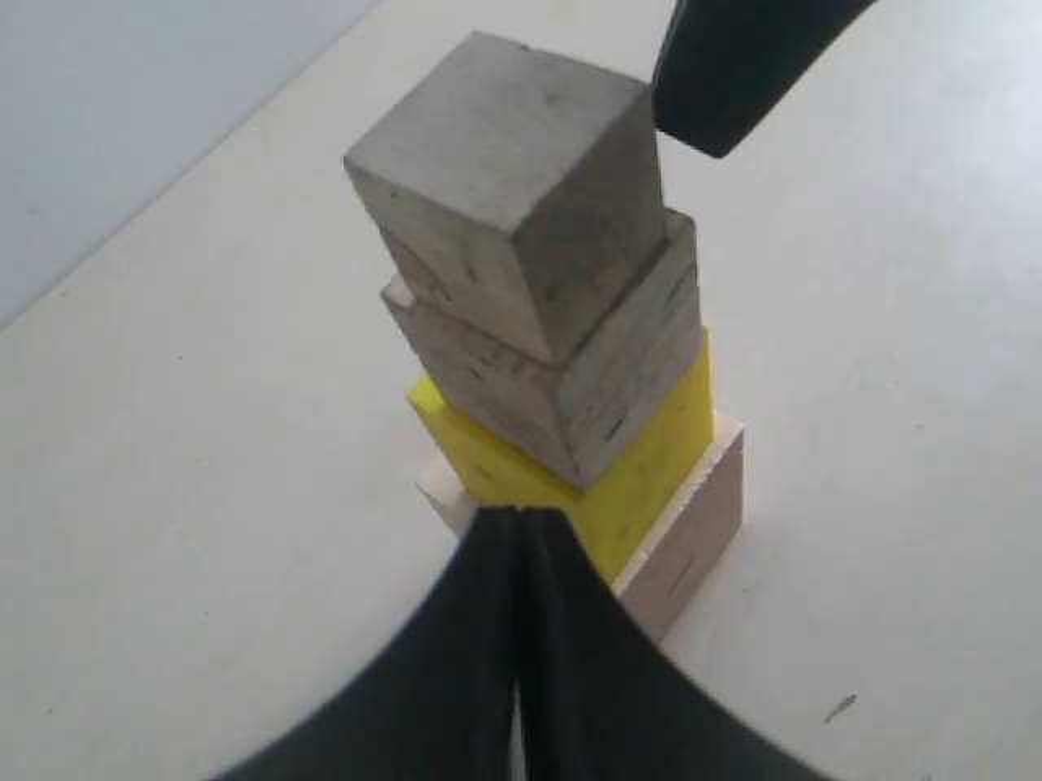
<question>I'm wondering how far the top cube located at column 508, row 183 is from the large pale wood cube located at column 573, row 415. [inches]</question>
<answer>about 2.3 inches</answer>
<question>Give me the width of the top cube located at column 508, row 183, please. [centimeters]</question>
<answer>about 5.4 centimeters</answer>
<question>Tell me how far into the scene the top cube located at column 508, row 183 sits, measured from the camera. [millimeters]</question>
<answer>about 129 millimeters</answer>
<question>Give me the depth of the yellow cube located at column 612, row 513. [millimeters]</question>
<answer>about 213 millimeters</answer>
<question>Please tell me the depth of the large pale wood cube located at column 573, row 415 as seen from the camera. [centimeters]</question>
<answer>about 16.8 centimeters</answer>
